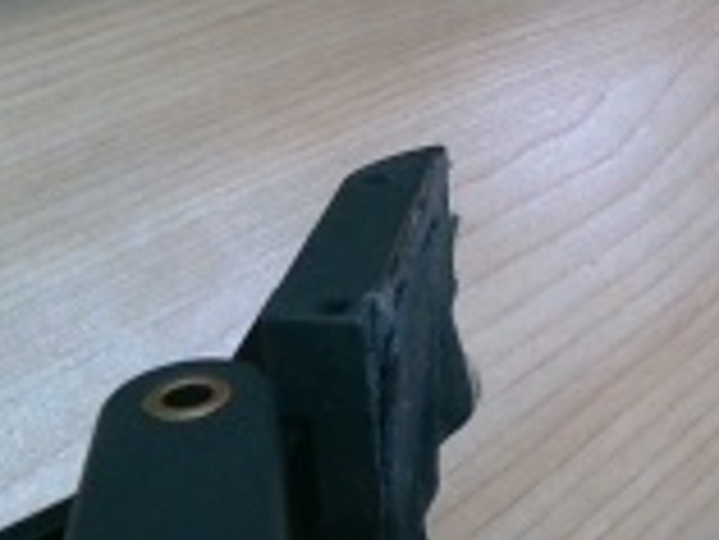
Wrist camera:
measured depth of the spot at pixel (680,34) (cm): 22.6
3D dist the spot at pixel (125,363) to the spot at pixel (89,185) (cm): 3.3
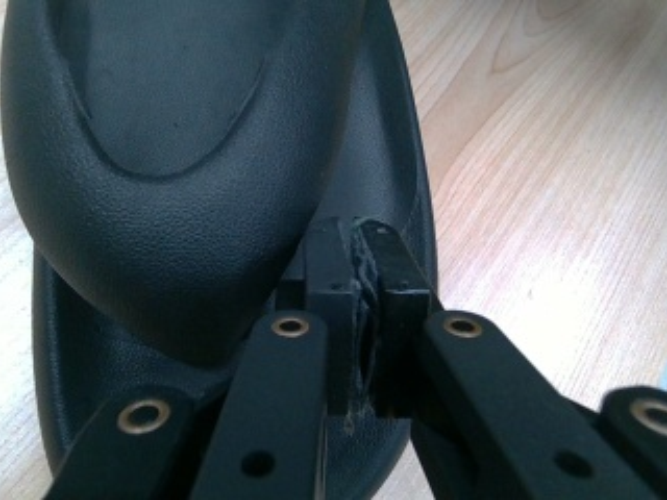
measured depth of the spot at pixel (149,359) (cm): 10.3
3D dist the spot at pixel (40,271) to the spot at pixel (101,251) (cm): 5.3
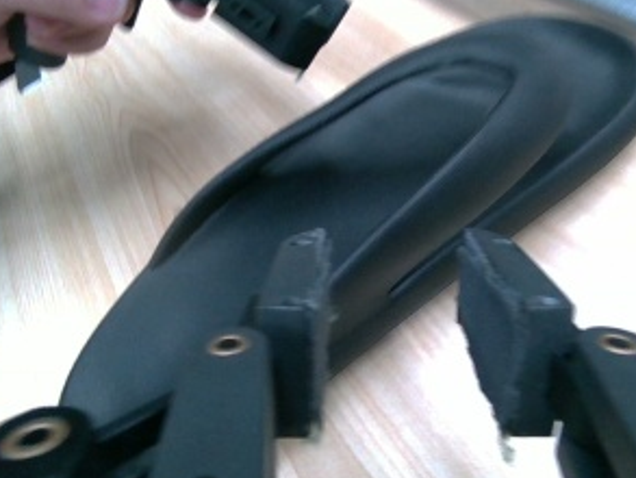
measured depth of the spot at pixel (576,398) (cm): 6.5
3D dist the spot at pixel (524,398) to the spot at pixel (619,116) (cm): 15.3
